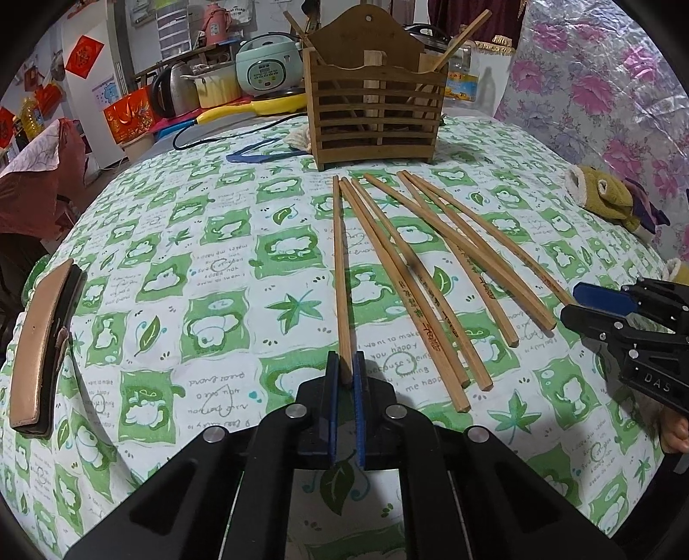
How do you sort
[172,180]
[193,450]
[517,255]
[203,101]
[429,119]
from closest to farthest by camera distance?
[193,450] → [517,255] → [429,119] → [172,180] → [203,101]

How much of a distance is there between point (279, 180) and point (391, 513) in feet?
0.911

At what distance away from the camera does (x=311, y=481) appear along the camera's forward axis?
0.297ft

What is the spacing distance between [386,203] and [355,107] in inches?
4.37

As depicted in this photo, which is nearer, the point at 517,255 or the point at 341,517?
the point at 341,517

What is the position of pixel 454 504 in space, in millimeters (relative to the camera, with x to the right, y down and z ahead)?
(23, 44, 39)

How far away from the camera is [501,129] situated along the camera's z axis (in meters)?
0.443

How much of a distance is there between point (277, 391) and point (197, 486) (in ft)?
0.252

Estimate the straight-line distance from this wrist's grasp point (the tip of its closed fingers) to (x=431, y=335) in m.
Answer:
0.047

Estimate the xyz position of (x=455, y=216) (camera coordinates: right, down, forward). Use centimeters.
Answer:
(9.3, -6.5, 20.5)

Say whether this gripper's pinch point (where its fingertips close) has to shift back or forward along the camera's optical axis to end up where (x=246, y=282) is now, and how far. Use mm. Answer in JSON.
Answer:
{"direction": "forward", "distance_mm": 30}

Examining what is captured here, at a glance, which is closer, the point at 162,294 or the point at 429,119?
the point at 162,294

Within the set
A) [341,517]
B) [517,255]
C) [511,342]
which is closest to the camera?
[341,517]

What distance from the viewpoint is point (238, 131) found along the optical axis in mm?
398

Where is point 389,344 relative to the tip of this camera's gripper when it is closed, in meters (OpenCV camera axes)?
(0.023, -0.008, 0.005)

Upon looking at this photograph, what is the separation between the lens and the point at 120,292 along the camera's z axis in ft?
0.506

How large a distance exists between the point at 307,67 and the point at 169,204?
20.4cm

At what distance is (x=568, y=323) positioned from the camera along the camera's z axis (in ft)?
0.448

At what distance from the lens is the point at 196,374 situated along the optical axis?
120mm

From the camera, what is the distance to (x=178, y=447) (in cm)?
9.4

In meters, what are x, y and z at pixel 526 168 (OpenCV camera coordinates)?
(0.277, -0.192, 0.302)

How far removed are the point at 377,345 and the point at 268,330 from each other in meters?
0.059

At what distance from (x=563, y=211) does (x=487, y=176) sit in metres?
0.108

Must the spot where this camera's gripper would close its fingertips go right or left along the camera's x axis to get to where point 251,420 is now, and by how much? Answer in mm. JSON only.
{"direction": "left", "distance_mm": 43}

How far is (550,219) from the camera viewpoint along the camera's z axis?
0.707 feet

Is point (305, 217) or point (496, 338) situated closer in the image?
point (496, 338)

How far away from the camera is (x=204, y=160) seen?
310mm
